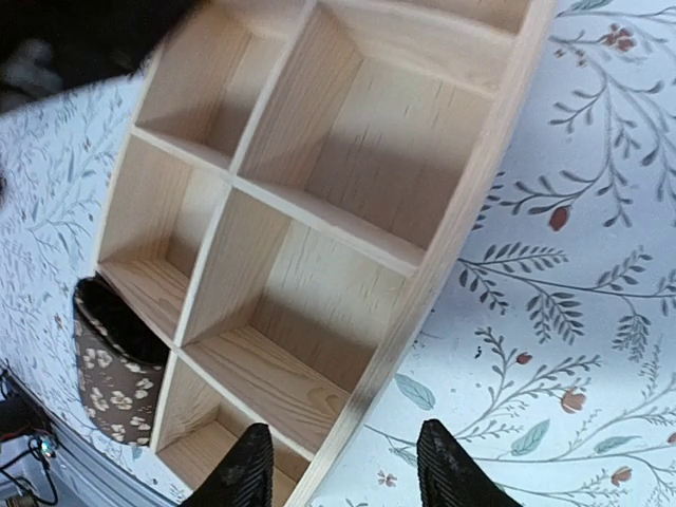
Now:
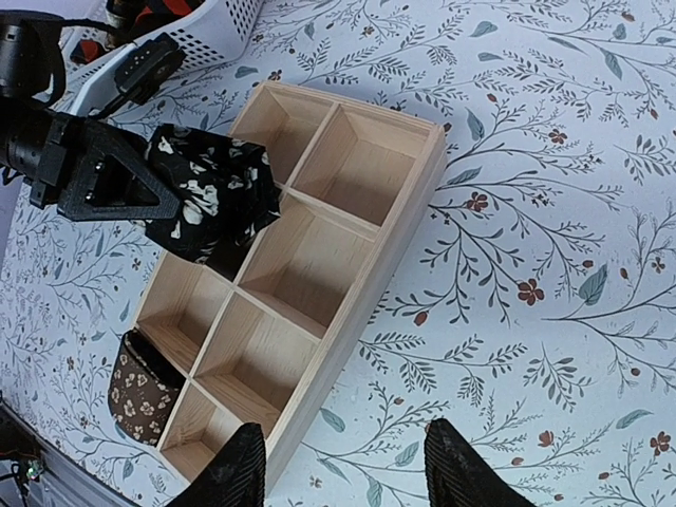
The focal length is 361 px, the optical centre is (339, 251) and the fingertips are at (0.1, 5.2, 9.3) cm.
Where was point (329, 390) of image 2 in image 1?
[410, 345]
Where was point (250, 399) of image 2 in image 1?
[280, 367]
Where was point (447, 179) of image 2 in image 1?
[570, 2]
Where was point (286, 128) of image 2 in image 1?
out of view
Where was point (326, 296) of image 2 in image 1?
[398, 184]
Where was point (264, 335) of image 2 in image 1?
[295, 258]
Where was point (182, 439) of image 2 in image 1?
[187, 428]
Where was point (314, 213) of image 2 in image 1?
[363, 51]
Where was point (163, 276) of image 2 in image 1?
[127, 184]
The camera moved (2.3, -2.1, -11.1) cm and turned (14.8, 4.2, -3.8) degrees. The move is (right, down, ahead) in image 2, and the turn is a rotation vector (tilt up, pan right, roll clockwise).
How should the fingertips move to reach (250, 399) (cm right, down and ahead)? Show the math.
In image 1: (280, 367)
Lens distortion: too large to triangulate
Estimated depth ≈ 24.7 cm
Right of the camera ≈ -6.6 cm
Down from the camera ≈ 11.0 cm
From the fingertips = (right, down, depth) - fingertips = (-6.6, 11.0, 24.7) - (0.1, 5.2, 9.3) = (-6.7, 5.8, 15.4) cm
Between the fingers? no
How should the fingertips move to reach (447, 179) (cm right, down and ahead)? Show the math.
In image 1: (570, 2)
Lens distortion: too large to triangulate
Estimated depth ≈ 26.2 cm
Right of the camera ≈ 8.2 cm
Down from the camera ≈ -5.5 cm
From the fingertips = (right, down, depth) - fingertips = (8.2, -5.5, 26.2) - (0.1, 5.2, 9.3) = (8.1, -10.7, 16.9) cm
Between the fingers? no
